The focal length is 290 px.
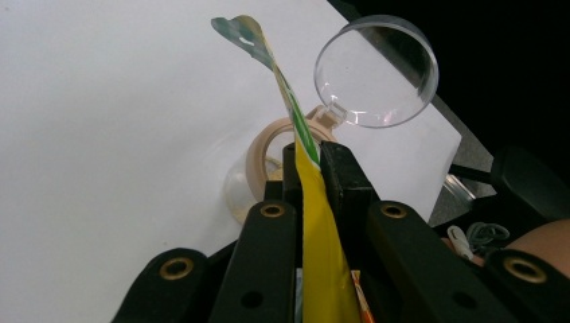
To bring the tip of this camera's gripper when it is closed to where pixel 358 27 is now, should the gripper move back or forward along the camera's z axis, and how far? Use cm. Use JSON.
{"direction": "forward", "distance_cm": 6.4}

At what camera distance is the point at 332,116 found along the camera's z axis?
23.2 cm

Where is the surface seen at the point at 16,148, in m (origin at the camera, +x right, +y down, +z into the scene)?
(-0.208, -0.010, 0.224)

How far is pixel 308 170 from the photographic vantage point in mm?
97

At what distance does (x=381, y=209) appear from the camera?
0.244ft

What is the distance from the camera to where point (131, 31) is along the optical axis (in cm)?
29.0

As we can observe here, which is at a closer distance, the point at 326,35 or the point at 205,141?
the point at 205,141

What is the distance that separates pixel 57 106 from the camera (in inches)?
9.60

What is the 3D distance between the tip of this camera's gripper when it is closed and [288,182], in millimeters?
21

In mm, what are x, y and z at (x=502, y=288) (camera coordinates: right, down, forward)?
(43, 25, 57)

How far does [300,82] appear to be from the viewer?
1.178 feet

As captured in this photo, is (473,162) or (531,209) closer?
(531,209)

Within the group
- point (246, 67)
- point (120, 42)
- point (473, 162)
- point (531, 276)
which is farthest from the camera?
point (473, 162)

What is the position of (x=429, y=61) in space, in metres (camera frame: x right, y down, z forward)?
(0.087, -0.061, 0.175)

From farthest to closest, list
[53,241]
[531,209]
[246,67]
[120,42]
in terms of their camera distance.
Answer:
[531,209] → [246,67] → [120,42] → [53,241]

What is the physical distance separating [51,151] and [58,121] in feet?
0.086

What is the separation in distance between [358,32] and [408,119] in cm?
6.9

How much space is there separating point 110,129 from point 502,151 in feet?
1.533

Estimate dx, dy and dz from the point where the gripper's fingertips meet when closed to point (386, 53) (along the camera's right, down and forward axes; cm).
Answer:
(5.7, -7.3, 7.9)

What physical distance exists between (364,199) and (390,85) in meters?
0.145

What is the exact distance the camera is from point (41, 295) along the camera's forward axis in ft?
0.673

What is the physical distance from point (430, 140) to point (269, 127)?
11.98 inches

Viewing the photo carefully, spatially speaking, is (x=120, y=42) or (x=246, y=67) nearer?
(x=120, y=42)

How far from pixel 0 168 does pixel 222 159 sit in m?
0.167

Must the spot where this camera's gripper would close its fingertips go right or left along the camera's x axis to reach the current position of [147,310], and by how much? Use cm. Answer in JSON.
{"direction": "left", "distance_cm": 3.4}

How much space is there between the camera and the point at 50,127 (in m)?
0.238

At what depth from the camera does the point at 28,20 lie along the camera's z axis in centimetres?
25.5
